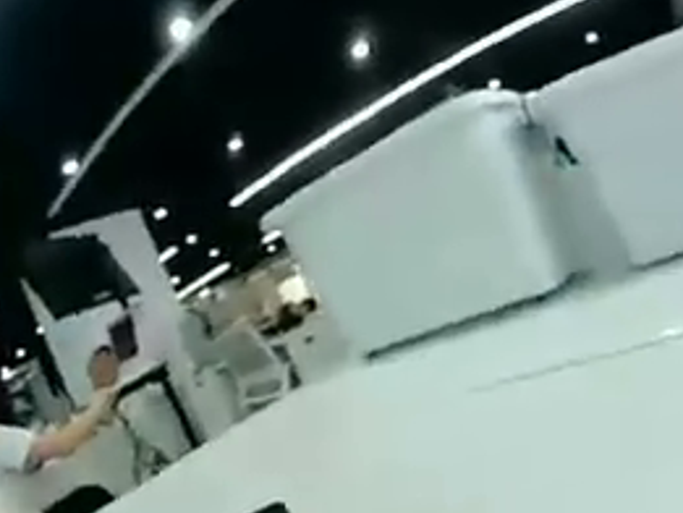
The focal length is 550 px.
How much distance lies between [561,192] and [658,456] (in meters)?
0.601

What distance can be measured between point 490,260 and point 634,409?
47.2 centimetres

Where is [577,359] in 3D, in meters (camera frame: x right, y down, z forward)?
(0.178, 0.070, 0.385)

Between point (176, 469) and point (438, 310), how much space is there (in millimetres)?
424

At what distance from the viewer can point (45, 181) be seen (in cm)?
393.0

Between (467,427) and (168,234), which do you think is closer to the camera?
(467,427)

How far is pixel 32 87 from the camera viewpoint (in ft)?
9.807

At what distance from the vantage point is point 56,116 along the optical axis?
3.384 metres

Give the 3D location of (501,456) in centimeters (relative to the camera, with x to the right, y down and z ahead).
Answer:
(8.7, 10.4, 27.3)

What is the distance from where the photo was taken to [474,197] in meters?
0.697

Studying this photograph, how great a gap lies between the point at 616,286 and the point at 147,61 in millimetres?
3507

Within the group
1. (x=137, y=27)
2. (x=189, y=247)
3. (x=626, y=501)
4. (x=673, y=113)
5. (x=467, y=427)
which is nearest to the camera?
(x=626, y=501)

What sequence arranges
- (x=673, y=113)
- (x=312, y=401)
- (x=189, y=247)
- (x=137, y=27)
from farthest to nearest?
1. (x=189, y=247)
2. (x=137, y=27)
3. (x=312, y=401)
4. (x=673, y=113)

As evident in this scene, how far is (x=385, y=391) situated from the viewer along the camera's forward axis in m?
0.572

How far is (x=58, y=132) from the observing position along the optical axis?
3539mm

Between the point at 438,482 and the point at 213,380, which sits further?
the point at 213,380

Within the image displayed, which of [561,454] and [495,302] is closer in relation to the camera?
[561,454]

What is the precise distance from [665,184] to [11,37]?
123.62 inches

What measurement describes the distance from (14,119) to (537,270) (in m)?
3.528

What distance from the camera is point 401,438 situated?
0.386 m

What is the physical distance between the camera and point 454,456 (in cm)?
30.1

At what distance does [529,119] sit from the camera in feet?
2.319

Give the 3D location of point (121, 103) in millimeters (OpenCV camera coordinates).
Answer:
(-1505, -1163, 3622)
